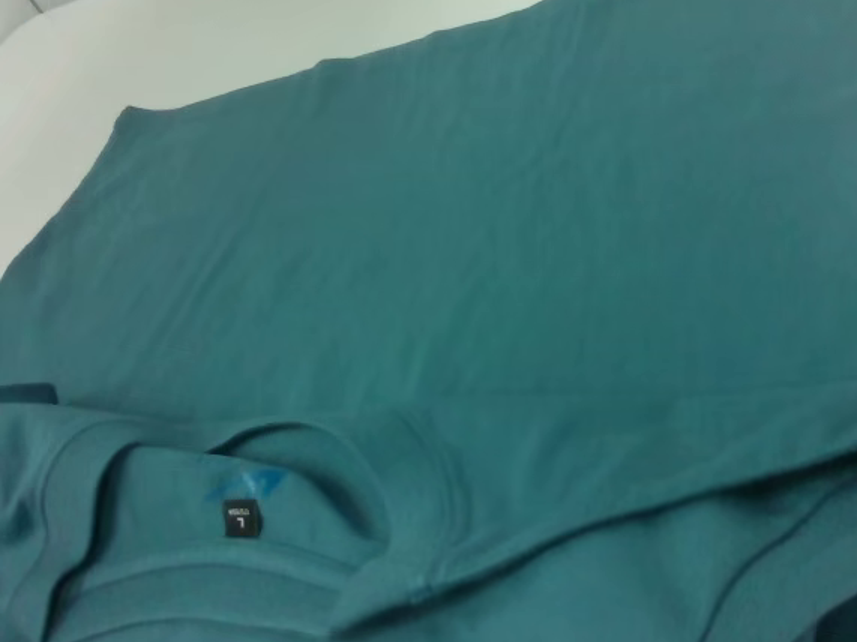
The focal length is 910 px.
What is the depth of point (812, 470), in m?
0.278
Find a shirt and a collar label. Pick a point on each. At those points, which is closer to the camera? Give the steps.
Shirt: pixel (526, 215), depth: about 43.1 cm
Collar label: pixel (242, 519), depth: about 36.1 cm
Comparison: 36.1 < 43.1
Answer: collar label
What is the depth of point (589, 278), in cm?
39.2
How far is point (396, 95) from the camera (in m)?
0.569
